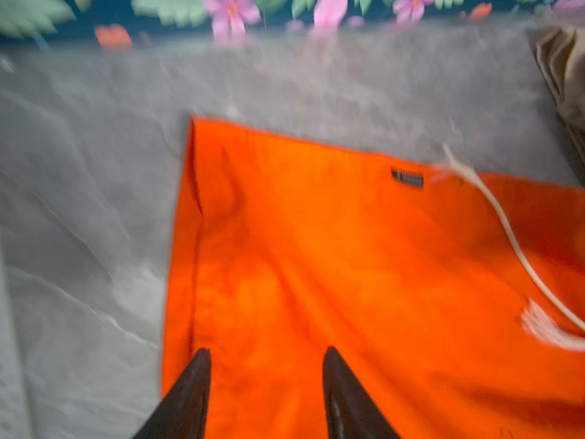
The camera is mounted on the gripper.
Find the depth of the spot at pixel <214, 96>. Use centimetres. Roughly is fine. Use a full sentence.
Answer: The spot at pixel <214, 96> lies at roughly 25 centimeters from the camera.
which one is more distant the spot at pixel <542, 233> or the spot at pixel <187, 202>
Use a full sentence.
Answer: Of the two, the spot at pixel <542, 233> and the spot at pixel <187, 202>, the farther is the spot at pixel <542, 233>.
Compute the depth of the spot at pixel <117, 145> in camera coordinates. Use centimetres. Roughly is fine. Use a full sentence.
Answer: The camera's distance to the spot at pixel <117, 145> comes out to 21 centimeters.
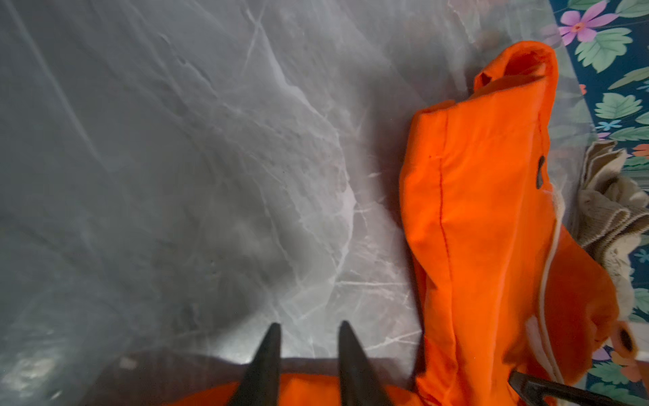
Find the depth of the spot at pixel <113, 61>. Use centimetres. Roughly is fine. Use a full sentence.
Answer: The spot at pixel <113, 61> lies at roughly 8 centimeters from the camera.
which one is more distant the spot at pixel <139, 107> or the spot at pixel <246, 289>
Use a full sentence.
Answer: Of the two, the spot at pixel <139, 107> and the spot at pixel <246, 289>, the farther is the spot at pixel <246, 289>.
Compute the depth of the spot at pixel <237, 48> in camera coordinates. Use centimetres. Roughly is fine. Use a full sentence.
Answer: The camera's distance to the spot at pixel <237, 48> comes out to 10 centimeters.
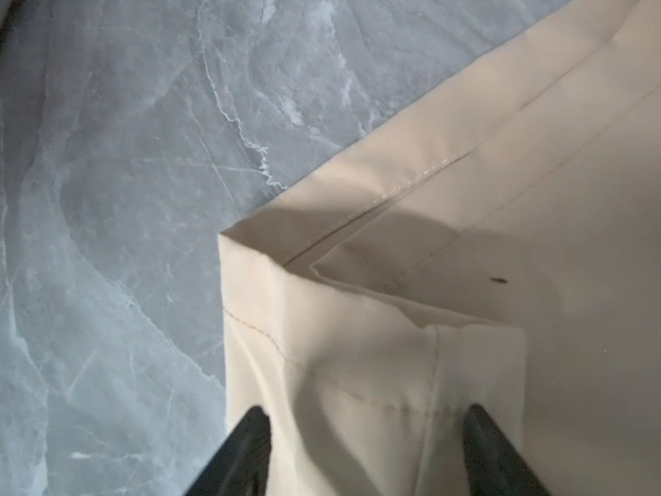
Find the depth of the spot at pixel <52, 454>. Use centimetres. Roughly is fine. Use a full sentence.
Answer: The spot at pixel <52, 454> lies at roughly 19 centimeters from the camera.
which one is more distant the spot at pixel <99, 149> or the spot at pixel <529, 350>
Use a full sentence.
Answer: Of the two, the spot at pixel <99, 149> and the spot at pixel <529, 350>, the farther is the spot at pixel <99, 149>.
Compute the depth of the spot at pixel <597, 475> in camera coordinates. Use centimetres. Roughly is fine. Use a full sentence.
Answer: The camera's distance to the spot at pixel <597, 475> comes out to 11 centimeters.
